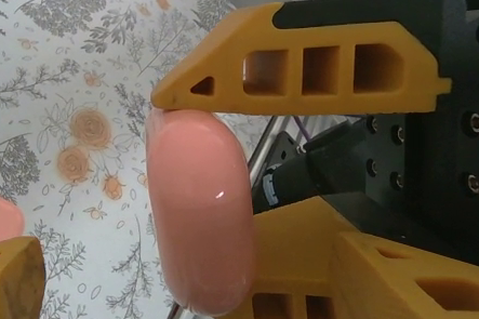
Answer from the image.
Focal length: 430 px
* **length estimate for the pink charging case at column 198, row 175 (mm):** 43
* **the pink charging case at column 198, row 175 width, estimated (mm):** 20
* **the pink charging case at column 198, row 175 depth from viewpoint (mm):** 82
